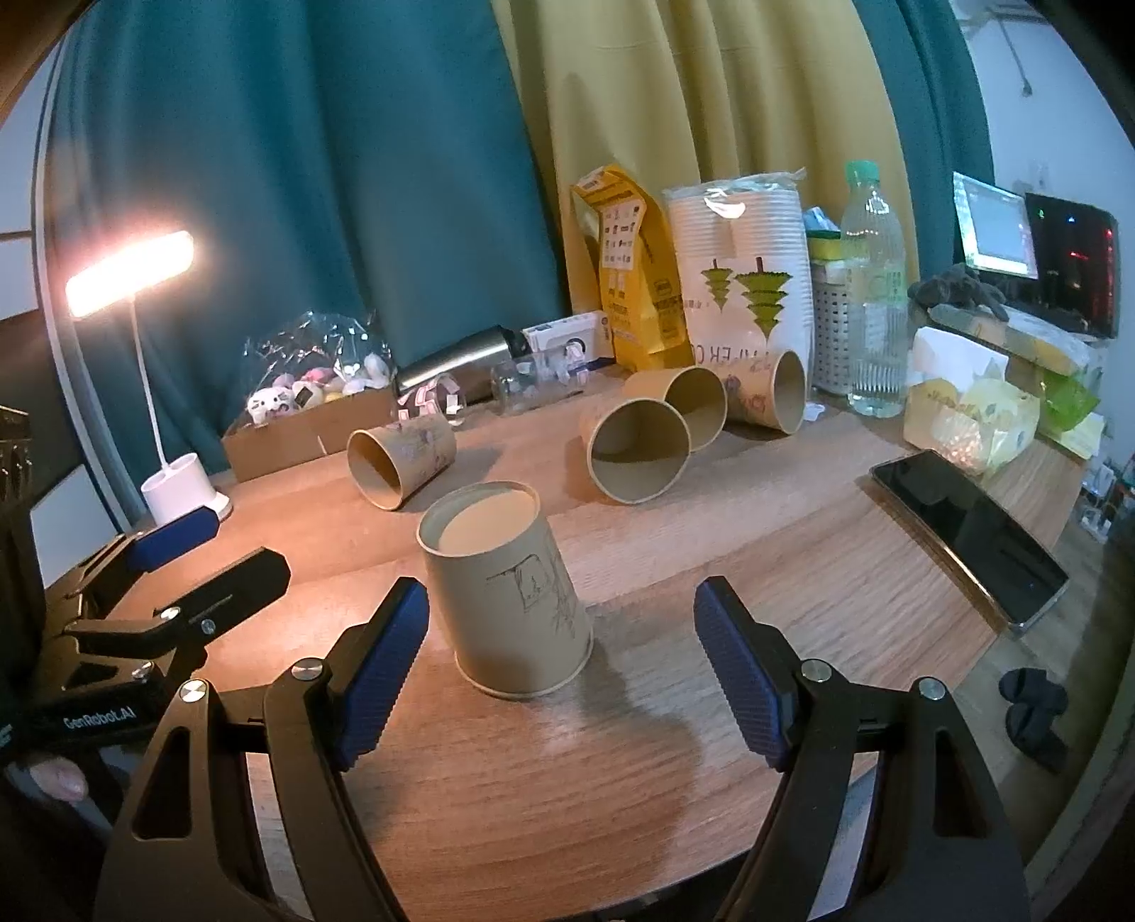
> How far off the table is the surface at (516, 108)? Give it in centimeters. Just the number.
39.9
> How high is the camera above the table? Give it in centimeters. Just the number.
17.6
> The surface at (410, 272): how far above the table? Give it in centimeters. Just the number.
18.9
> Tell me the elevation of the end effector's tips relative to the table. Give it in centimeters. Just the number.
8.4
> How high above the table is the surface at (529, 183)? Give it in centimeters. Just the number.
27.6
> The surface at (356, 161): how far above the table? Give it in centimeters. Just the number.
36.4
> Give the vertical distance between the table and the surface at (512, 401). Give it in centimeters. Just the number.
1.6
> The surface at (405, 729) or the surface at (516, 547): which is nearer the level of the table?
surface at (405, 729)
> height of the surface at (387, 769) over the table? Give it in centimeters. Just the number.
0.0
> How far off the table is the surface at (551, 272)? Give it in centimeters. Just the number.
14.2
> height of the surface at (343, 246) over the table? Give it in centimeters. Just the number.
26.1
